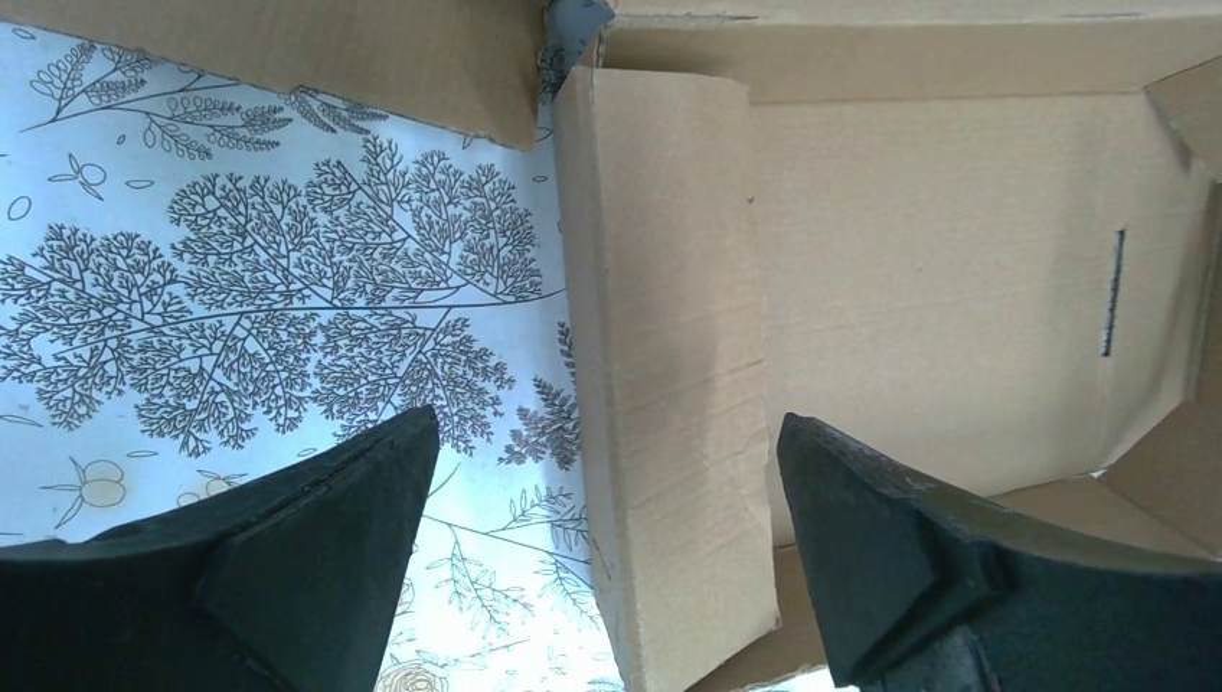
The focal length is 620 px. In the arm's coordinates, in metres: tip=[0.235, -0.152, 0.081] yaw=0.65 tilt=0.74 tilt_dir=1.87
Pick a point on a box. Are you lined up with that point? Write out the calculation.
Box: pixel (888, 208)
Going straight down, the gripper lands at: (546, 369)
Gap right in the picture ≈ 0.137 m
Gap up in the picture ≈ 0.058 m
Picture right, in the arm's axes = (cos(yaw), sin(yaw)) = (cos(0.65), sin(0.65)) = (0.796, 0.605)
Picture up, in the arm's axes = (-sin(yaw), cos(yaw)) = (-0.605, 0.796)
Move = gap right × picture right + gap up × picture up = 0.137 × (0.796, 0.605) + 0.058 × (-0.605, 0.796) = (0.074, 0.129) m
Goal = tip + move = (0.235, -0.152) + (0.074, 0.129) = (0.309, -0.023) m
Length of the move = √(0.074² + 0.129²) = 0.149 m
Lined up (within 0.02 m)? 0.149 ≥ 0.02, so no
